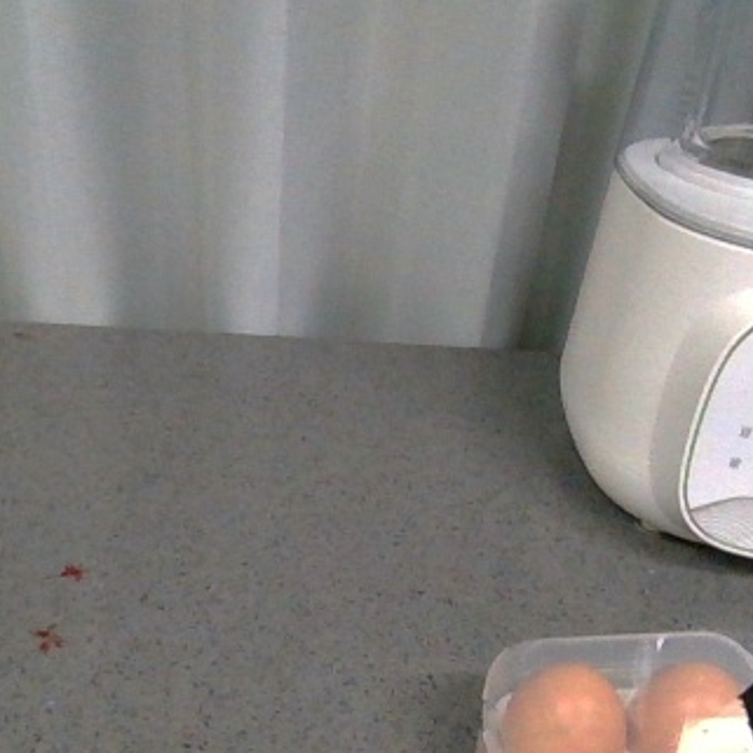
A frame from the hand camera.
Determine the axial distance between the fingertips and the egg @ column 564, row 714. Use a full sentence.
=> The remaining forward travel before the fingers are even with the egg @ column 564, row 714 is 15.7 centimeters.
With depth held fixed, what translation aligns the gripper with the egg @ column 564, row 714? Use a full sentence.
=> The planar move that aligns the end effector with the egg @ column 564, row 714 is 8.6 centimeters to the right and 15.7 centimeters down.
